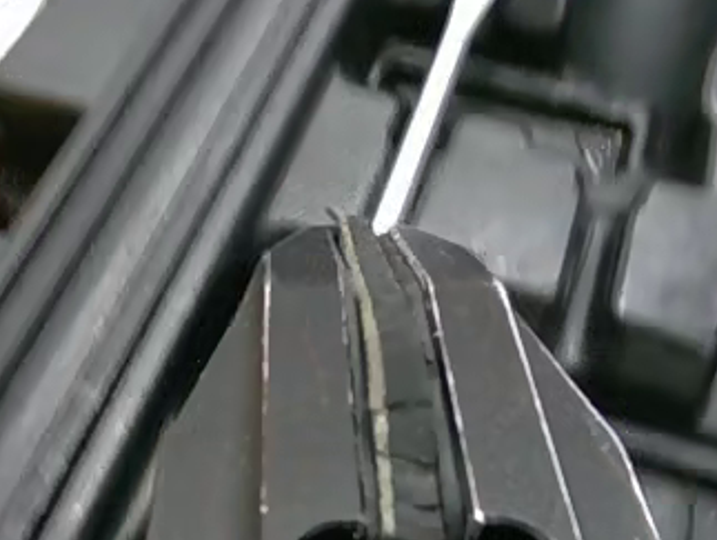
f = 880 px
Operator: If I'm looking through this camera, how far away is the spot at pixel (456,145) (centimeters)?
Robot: Somewhere near 12.1 centimeters.
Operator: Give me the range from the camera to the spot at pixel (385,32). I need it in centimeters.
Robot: 14.4 centimeters.
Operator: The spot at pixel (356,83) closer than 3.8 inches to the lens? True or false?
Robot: false
